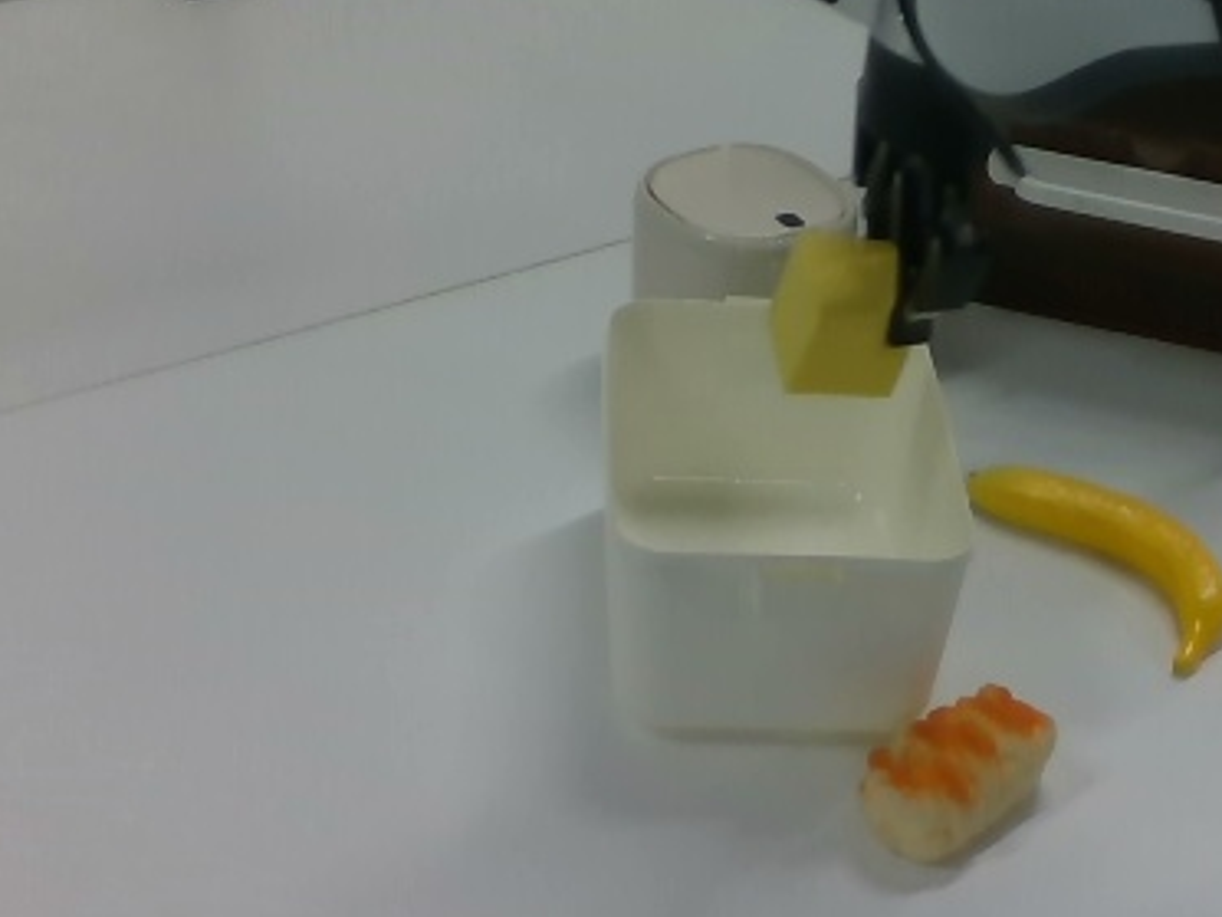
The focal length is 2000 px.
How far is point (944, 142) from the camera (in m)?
0.931
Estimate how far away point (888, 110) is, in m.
0.932
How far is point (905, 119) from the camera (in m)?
0.929
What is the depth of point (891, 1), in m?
0.890
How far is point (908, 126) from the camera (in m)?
0.930
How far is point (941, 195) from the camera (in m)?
0.948
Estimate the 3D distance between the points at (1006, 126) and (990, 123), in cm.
1.7
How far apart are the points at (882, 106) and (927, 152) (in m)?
0.030
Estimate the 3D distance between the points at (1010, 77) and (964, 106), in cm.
16.6
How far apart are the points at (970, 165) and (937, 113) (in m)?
0.036
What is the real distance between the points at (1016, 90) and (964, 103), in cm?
16.0
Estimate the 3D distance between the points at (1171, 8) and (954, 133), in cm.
23.0
